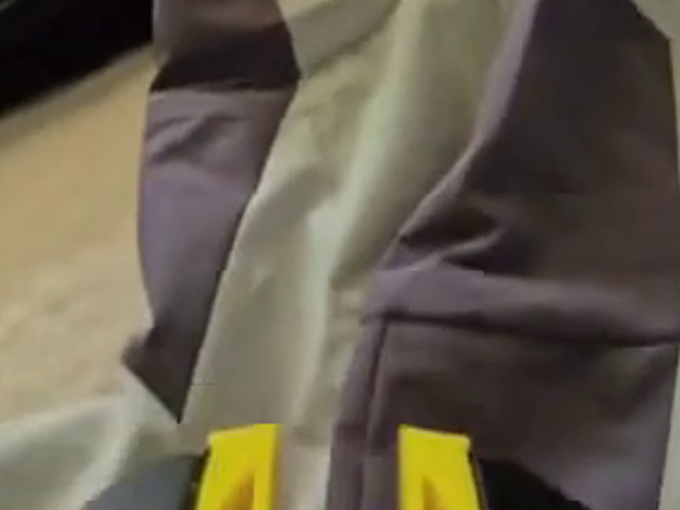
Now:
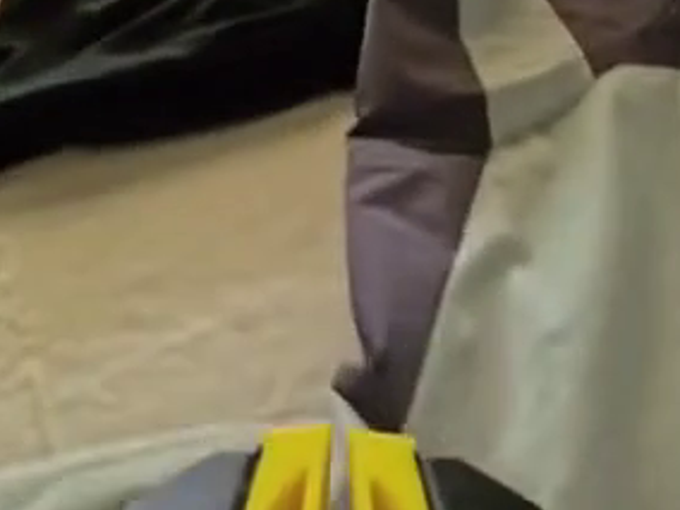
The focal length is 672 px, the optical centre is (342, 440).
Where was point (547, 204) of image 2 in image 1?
[355, 128]
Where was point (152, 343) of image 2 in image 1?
out of view
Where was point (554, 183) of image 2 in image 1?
[363, 104]
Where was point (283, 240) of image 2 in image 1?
[88, 211]
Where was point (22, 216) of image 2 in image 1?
out of view
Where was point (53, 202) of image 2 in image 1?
out of view
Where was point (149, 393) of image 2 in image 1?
out of view
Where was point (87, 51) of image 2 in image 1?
out of view
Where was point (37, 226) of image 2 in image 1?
out of view
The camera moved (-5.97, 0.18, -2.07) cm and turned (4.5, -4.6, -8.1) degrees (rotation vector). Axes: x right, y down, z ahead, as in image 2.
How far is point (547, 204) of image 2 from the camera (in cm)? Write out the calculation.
In image 1: (355, 128)
Lens distortion: too large to triangulate
Estimated depth ≈ 34.8 cm
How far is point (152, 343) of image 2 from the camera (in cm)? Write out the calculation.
In image 1: out of view, so can't triangulate
Estimated depth ≈ 36.3 cm
